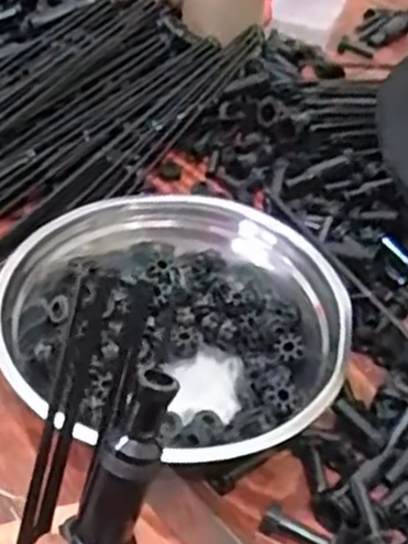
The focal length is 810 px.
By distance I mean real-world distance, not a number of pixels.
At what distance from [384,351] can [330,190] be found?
0.564 ft

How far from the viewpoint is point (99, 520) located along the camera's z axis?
0.25 metres

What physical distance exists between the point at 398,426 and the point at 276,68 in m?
0.45

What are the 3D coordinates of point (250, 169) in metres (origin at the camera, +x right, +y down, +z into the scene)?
(0.038, -0.085, 0.703)

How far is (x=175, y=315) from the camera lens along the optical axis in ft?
1.84

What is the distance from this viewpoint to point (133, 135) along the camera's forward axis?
70.6 centimetres

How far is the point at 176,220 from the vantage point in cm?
58.3

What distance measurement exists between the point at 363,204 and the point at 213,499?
0.28 meters

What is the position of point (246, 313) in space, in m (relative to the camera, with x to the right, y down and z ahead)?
(0.029, 0.030, 0.567)

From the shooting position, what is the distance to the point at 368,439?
500mm

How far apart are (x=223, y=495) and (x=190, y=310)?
0.14 metres

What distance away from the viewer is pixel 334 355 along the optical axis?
0.50m

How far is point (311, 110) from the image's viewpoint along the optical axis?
751mm

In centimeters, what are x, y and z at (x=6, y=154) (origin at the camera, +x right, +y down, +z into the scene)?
(-16.2, -9.5, 66.1)

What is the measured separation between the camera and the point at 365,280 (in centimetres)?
61.4

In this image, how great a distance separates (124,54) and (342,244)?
28.2 cm

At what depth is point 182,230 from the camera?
1.914 ft
